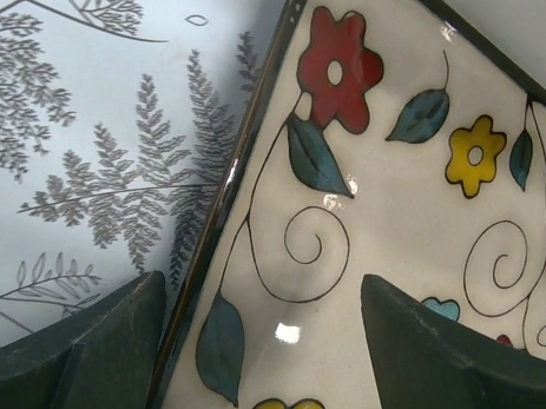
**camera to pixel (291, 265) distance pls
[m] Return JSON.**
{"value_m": 0.162}

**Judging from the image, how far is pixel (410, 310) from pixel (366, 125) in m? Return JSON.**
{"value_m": 0.080}

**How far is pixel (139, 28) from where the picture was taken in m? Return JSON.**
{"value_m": 0.141}

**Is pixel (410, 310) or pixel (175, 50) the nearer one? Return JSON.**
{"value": "pixel (410, 310)"}

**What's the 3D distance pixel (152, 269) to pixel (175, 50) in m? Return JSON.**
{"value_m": 0.070}

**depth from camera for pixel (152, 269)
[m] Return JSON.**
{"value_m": 0.150}

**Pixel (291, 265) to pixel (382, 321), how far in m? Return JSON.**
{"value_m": 0.046}

